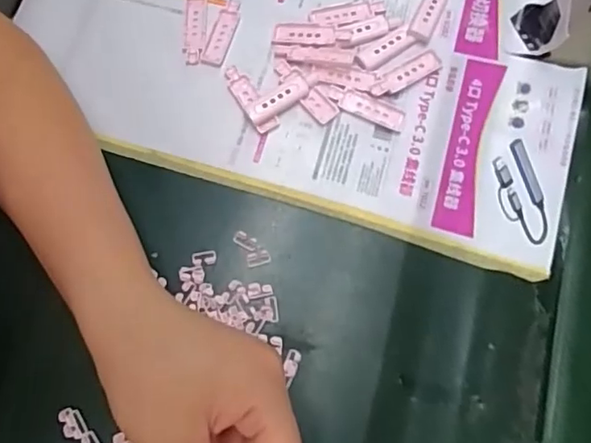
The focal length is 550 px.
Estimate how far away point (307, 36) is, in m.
0.388
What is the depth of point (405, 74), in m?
0.368
